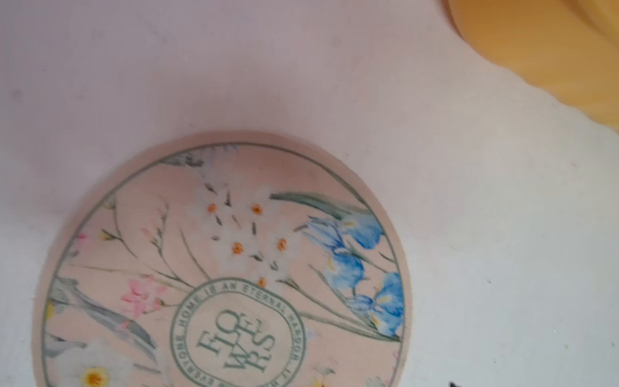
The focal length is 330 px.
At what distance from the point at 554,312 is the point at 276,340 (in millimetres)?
168

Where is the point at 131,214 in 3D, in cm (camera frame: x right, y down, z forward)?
(-7.7, 0.8, 13.5)

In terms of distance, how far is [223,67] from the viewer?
0.147 metres

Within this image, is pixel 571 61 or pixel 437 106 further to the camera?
pixel 437 106

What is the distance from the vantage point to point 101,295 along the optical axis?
0.130 meters

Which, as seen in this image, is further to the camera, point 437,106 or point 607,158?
point 607,158

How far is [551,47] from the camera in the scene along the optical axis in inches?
5.92

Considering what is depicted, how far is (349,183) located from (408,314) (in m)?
0.073

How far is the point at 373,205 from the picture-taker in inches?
6.68

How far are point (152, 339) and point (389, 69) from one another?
16.1cm

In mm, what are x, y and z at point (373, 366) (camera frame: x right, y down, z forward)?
(33, 84, 172)

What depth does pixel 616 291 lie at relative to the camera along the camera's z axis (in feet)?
0.728

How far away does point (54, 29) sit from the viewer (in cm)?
12.7

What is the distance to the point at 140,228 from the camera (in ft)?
0.446

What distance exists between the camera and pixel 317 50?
0.522ft

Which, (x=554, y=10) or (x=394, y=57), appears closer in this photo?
(x=554, y=10)

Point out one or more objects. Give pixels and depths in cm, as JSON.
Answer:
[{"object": "cream floral coaster", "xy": [220, 321], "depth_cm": 14.6}]

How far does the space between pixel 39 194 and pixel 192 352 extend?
0.090 metres
